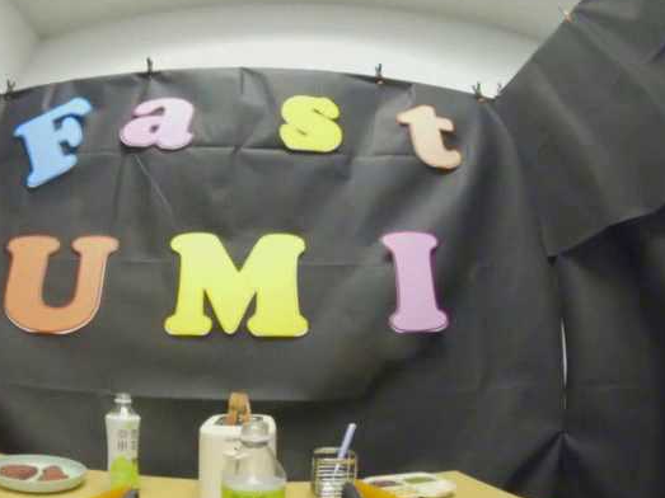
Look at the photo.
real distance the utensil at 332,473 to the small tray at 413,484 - 0.168 metres
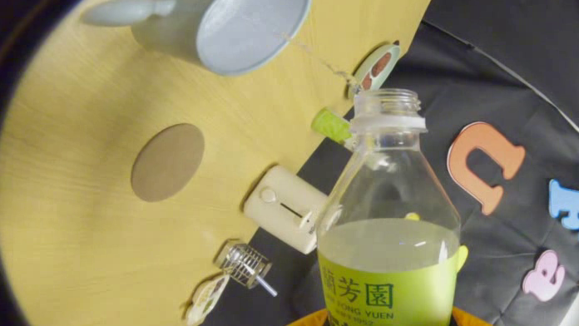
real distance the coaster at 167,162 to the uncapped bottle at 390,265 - 0.313 metres
